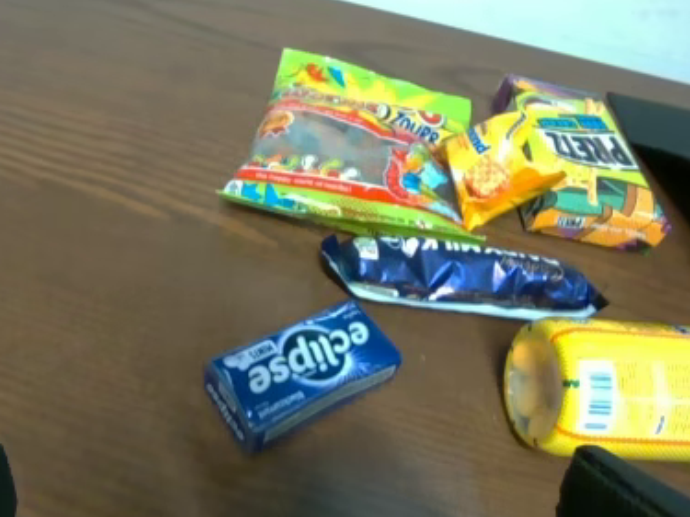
Q1. Suppose the container seen at <655, 392> gets flicked horizontally so it leaves the picture as soon as possible. Does it go right or left?
A1. right

Q2. If the camera wanted to lean toward the container seen at <655, 392>, which way would it lean, right or left?
A2. right

